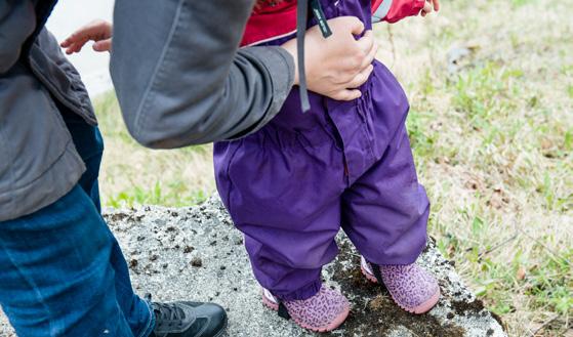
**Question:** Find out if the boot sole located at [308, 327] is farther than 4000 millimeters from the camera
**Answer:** No.

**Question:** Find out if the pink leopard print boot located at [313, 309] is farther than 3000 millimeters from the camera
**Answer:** No.

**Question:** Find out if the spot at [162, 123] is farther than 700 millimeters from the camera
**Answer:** Yes.

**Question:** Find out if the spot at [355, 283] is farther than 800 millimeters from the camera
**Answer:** Yes.

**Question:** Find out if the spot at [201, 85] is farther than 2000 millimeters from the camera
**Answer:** No.

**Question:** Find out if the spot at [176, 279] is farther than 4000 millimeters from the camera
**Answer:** No.

